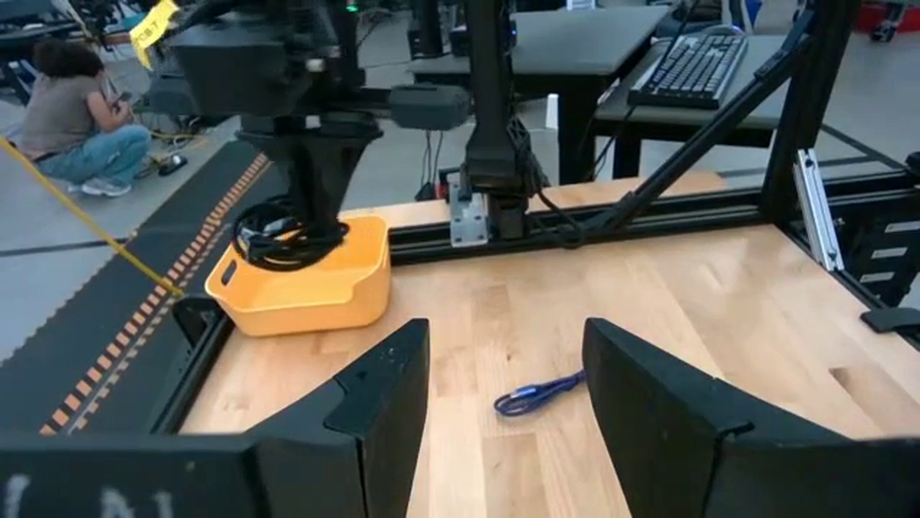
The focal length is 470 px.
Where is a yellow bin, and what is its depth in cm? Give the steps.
Location: (305, 310)
Opposite edges: (208, 293), (390, 267)
Size in the image = √((390 − 208)² + (293 − 267)²) = 184 px
Physical size ≈ 20.7 cm
Distance from the camera = focal length × physical size / size in the image = 470 × 20.7 / 184 = 52.9 cm
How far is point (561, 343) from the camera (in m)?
0.498
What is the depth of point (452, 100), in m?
0.239
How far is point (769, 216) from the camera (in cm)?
62.6
